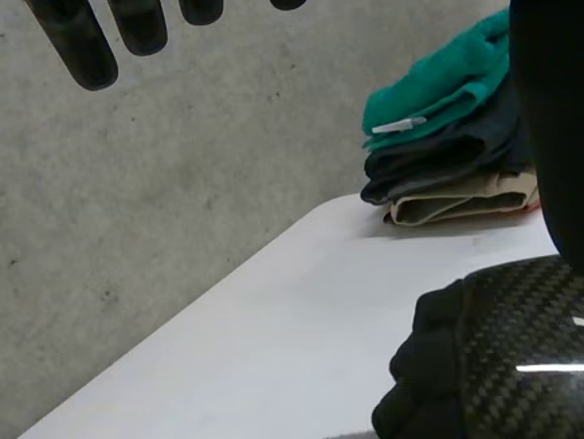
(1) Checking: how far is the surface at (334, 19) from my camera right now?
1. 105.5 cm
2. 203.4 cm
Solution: 1
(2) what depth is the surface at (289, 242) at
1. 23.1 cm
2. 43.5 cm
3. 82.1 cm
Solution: 3
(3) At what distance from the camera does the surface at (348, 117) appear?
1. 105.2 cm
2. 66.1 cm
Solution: 1
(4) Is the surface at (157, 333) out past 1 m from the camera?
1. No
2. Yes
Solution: 1
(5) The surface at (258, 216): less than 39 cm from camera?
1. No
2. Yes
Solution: 1
